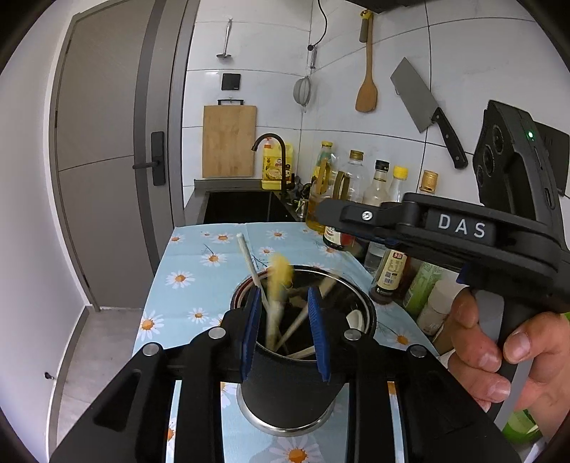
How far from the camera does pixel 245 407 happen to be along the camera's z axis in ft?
0.635

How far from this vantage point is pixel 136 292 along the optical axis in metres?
1.228

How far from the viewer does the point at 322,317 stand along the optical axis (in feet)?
0.302

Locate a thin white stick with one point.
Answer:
(251, 267)

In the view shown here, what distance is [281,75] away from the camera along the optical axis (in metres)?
0.870

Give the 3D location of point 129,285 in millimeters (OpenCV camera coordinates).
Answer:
(-1058, 321, 1189)

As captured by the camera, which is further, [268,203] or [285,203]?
[268,203]

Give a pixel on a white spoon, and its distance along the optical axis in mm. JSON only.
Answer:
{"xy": [356, 318], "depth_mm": 156}

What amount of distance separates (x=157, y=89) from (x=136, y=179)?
48.3 centimetres

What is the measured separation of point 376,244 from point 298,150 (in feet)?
2.632

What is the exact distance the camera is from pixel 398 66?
34.3 cm

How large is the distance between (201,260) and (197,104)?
0.816 m

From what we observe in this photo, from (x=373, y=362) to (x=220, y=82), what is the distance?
3.740 feet

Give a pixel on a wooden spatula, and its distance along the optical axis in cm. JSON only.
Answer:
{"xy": [367, 82], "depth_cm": 47.6}

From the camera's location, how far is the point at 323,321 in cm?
8.9

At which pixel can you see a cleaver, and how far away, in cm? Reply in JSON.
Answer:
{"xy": [423, 106], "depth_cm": 32.1}

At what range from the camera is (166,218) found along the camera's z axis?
107.3 cm

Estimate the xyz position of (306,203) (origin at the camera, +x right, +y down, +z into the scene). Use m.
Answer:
(0.069, -0.117, 0.740)

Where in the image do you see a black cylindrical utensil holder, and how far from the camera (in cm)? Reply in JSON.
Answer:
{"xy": [290, 384], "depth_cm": 11.7}

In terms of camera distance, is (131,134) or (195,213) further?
(131,134)

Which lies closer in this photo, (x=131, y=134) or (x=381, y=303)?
(x=381, y=303)

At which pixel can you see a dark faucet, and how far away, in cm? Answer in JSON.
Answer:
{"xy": [284, 165], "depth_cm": 94.5}

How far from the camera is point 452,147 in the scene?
0.279 metres
